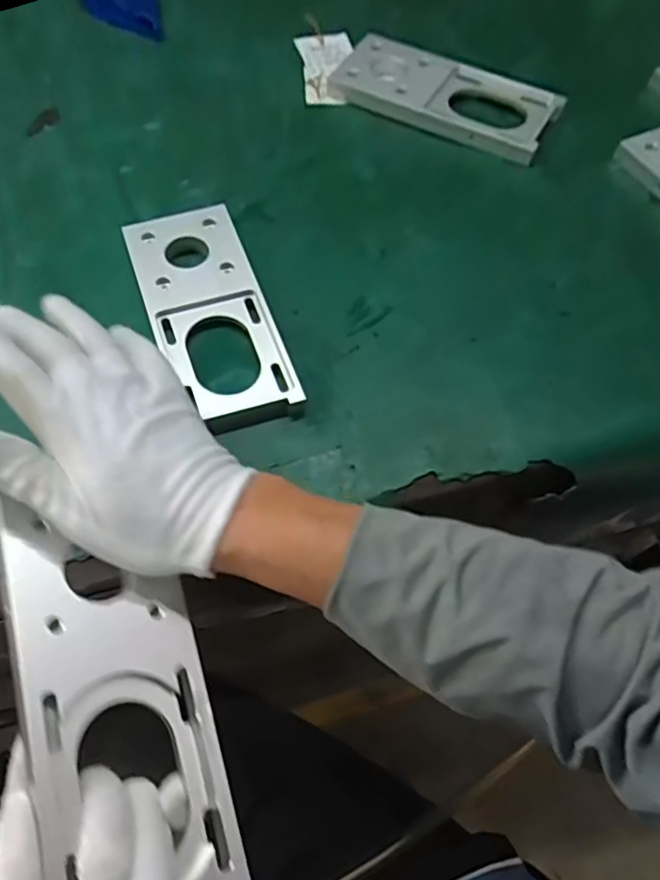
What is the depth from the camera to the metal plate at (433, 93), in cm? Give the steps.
Edge pixels: (341, 63), (544, 130)
Real span across the view ≈ 19.4 cm
Span in the image = √((544 - 341)² + (130 - 63)²) = 214 px
Focal length ≈ 610 px
Distance = focal length × real span / span in the image = 610 × 19.4 / 214 = 55.3 cm
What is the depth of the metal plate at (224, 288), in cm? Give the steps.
Edge pixels: (166, 216), (251, 423)
Real span across the view ≈ 16.8 cm
Span in the image = √((251 - 166)² + (423 - 216)²) = 224 px
Distance = focal length × real span / span in the image = 610 × 16.8 / 224 = 45.8 cm
